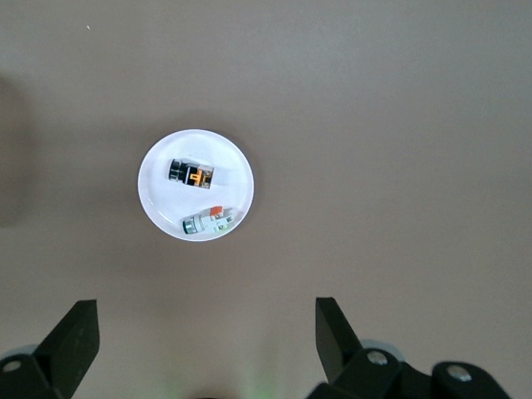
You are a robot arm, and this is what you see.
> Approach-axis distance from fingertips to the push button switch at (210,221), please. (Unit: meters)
around 0.419 m
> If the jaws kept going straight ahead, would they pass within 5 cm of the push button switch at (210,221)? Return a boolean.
false
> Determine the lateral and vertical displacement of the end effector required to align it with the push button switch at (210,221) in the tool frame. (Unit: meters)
left by 0.019 m and down by 0.069 m
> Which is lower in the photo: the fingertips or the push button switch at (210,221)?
the fingertips
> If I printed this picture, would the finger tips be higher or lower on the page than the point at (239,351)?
higher
